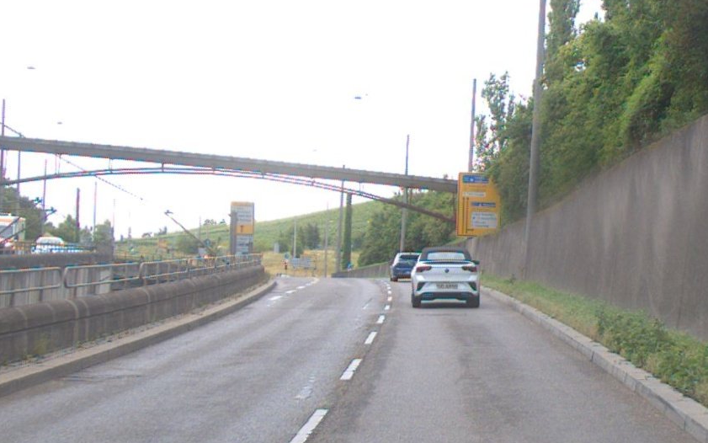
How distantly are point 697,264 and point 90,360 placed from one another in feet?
28.5

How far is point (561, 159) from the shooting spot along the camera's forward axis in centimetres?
4957

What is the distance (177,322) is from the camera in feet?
84.0

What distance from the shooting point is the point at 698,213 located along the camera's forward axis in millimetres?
20180

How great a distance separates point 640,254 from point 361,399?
12.5 m

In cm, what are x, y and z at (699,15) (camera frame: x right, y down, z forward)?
(631, -361, 2443)

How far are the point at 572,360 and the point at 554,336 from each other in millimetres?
5462

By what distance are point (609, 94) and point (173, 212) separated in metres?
14.7

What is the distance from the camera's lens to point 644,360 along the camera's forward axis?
16.1 meters

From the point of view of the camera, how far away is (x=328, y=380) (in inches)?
644

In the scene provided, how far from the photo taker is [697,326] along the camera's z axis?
19133 millimetres

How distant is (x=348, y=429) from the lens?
465 inches

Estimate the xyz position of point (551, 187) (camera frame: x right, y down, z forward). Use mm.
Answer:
(7720, -1272, 52745)

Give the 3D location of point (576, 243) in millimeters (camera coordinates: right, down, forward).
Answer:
(5951, 561, 36162)

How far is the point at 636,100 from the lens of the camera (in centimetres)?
3481

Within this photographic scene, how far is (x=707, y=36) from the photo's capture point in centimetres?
2676
